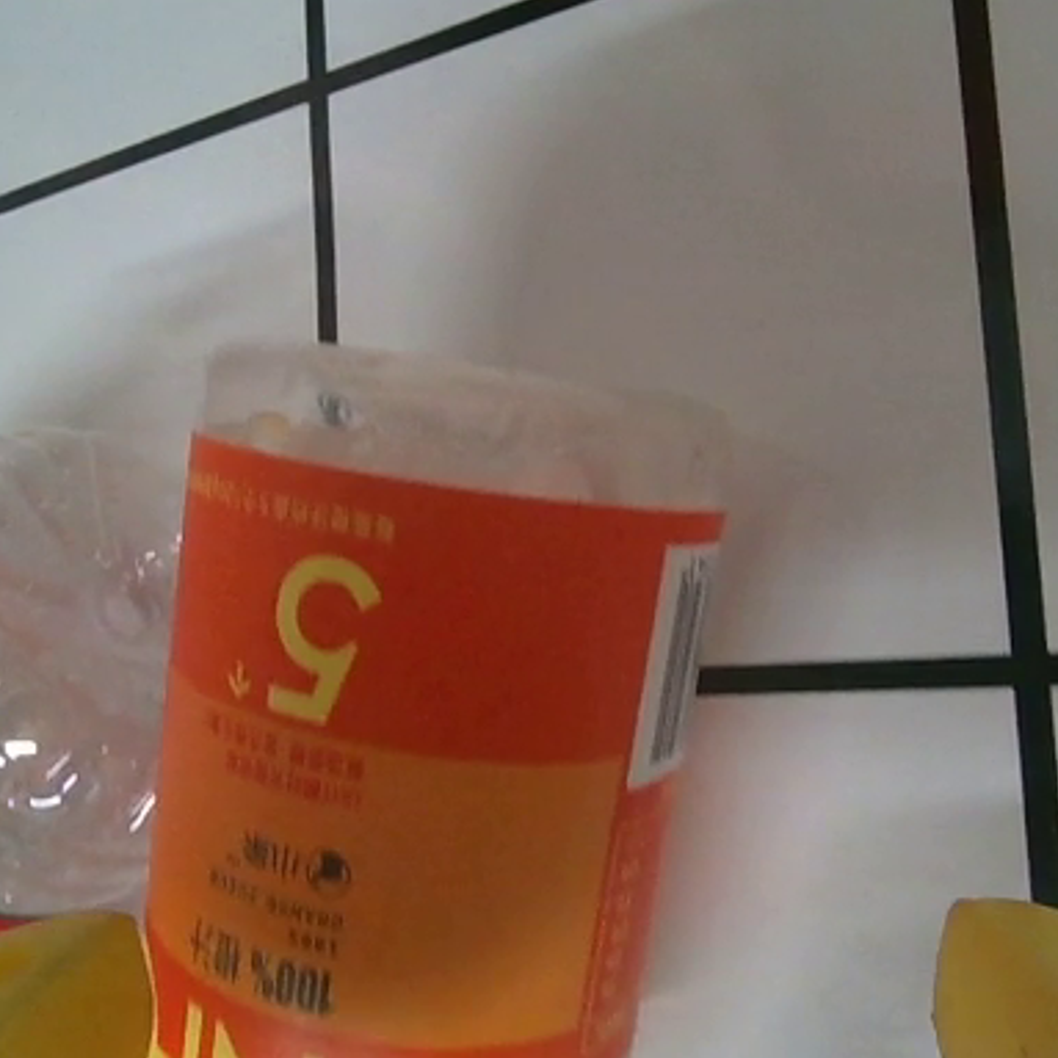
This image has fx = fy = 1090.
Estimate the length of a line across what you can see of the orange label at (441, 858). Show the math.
True size ≈ 5.1 cm
Edges: (157, 815), (652, 890)
Apparent size = √((652 - 157)² + (890 - 815)²) = 501 px
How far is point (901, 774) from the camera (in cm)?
13.3
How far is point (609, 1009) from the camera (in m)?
0.11
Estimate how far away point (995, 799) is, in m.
0.13
